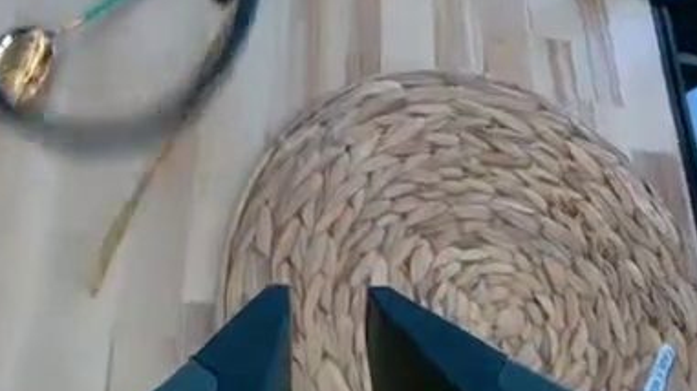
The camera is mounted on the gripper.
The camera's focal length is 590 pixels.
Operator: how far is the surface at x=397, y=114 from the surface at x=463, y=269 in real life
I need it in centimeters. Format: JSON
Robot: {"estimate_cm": 12.2}
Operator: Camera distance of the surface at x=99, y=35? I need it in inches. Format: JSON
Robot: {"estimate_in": 15.5}
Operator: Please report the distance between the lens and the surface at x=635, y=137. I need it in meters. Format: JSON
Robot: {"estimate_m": 0.528}
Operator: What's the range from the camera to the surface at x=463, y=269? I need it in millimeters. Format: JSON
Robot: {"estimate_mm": 412}
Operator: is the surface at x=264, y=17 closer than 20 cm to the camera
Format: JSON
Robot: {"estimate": false}
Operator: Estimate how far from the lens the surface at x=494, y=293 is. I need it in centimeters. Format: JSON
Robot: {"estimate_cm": 41.4}
